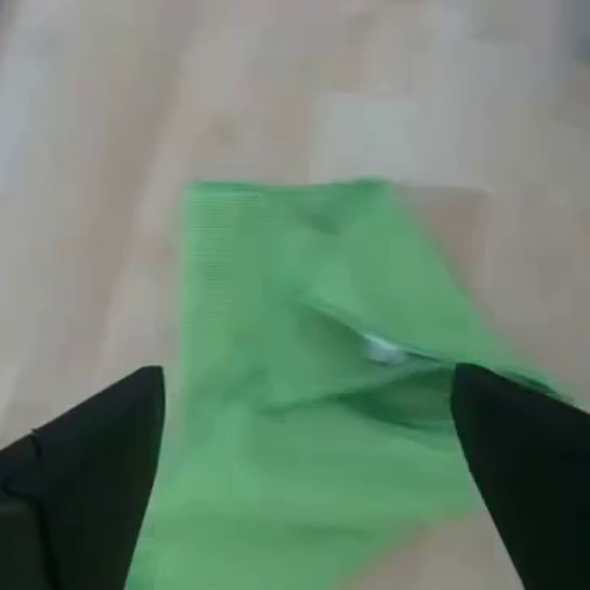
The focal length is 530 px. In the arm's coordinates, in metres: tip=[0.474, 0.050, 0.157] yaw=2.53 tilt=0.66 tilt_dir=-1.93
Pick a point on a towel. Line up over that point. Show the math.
Towel: pixel (307, 394)
Where the gripper would land: (346, 426)
Error right in the image: about -0.018 m
Error up in the image: about 0.015 m
Image right, in the arm's axes = (cos(yaw), sin(yaw)) = (cos(2.53), sin(2.53)) = (-0.819, 0.574)
Image up, in the arm's axes = (-sin(yaw), cos(yaw)) = (-0.574, -0.819)
Move = error right * image right + error up * image up = -0.018 * (-0.819, 0.574) + 0.015 * (-0.574, -0.819) = (0.006, -0.023) m
Target = tip + move = (0.474, 0.050) + (0.006, -0.023) = (0.480, 0.027) m
Length of the move = sqrt(0.006^2 + (-0.023)^2) = 0.024 m
Lined up before moving (within 0.02 m)? 0.024 >= 0.02, so no
